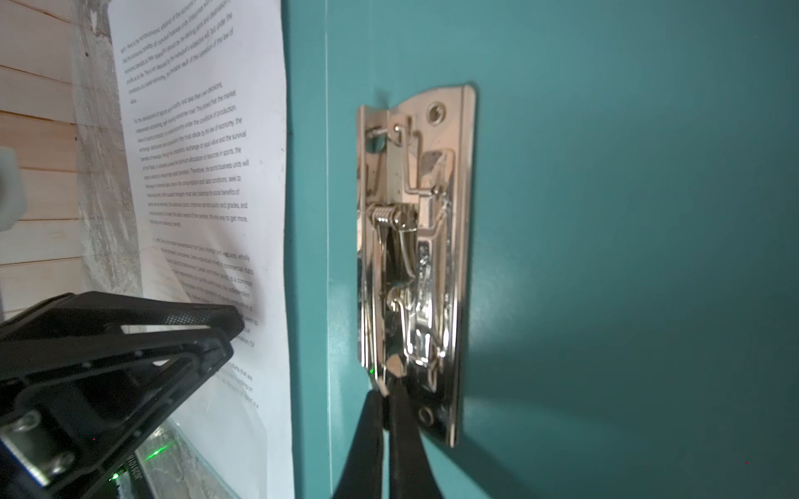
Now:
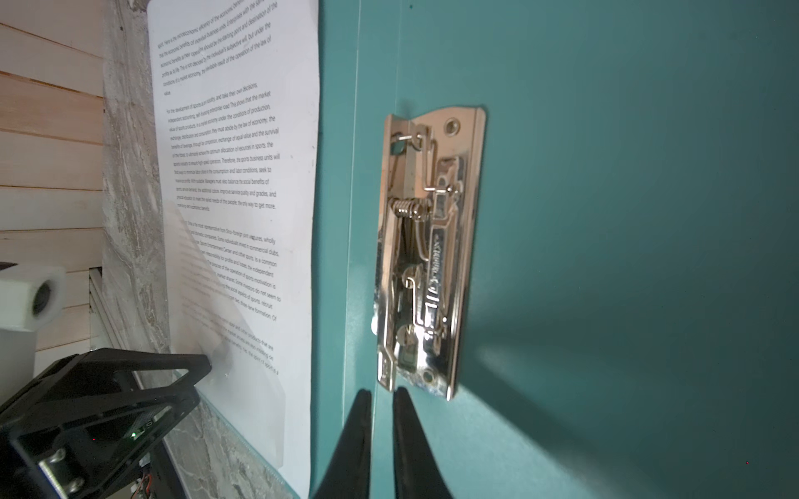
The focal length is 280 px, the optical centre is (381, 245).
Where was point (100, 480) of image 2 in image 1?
moved
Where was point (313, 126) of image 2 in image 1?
[282, 125]
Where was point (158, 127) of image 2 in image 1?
[127, 141]
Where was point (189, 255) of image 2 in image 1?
[163, 276]
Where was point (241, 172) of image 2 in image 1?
[210, 182]
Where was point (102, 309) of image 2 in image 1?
hidden
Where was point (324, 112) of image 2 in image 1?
[293, 108]
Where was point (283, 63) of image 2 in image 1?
[247, 57]
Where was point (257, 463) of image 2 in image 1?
out of view
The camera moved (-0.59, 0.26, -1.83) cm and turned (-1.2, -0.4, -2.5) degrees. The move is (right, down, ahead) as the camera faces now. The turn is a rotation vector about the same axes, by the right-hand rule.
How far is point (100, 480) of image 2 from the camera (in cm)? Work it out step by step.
Match in image 1: it moved, so can't triangulate
Depth by eye ≈ 16.4 cm
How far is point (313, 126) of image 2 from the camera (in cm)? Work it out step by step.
Match in image 1: (282, 125)
Lens distortion: small, but non-square pixels can throw off triangulation
Depth by eye ≈ 13.5 cm
